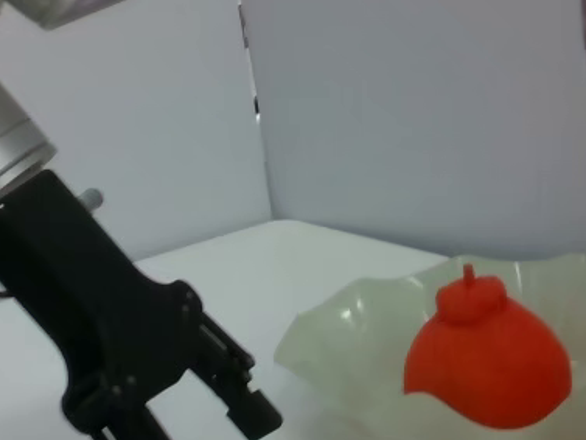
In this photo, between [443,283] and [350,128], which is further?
[350,128]

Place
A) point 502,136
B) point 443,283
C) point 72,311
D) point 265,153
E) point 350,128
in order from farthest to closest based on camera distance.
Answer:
point 265,153 > point 350,128 > point 502,136 > point 443,283 > point 72,311

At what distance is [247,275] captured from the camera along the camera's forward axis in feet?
2.784

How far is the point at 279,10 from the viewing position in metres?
0.937

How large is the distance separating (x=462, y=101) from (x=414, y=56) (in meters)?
0.062

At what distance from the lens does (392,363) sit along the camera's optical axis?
0.563m

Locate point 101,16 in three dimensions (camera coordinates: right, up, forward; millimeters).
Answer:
(-184, 195, 907)

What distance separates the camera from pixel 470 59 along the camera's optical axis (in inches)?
29.99

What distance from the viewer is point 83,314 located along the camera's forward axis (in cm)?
33.7

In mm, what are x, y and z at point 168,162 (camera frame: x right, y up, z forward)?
(-129, 60, 973)

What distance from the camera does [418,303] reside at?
0.582 m

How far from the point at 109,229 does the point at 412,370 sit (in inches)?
20.37

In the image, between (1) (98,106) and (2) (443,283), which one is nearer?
(2) (443,283)

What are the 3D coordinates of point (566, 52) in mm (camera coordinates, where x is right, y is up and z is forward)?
(192, 118, 688)

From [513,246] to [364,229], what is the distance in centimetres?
18.6

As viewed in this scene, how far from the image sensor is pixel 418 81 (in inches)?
32.00

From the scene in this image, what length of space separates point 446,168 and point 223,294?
21.9 centimetres

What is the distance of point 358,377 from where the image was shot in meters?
0.551

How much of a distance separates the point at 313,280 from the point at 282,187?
235 millimetres

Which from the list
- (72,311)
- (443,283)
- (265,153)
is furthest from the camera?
(265,153)

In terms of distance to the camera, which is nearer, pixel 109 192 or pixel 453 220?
pixel 453 220

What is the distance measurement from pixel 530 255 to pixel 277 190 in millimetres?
339

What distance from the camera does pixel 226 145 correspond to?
3.295 ft
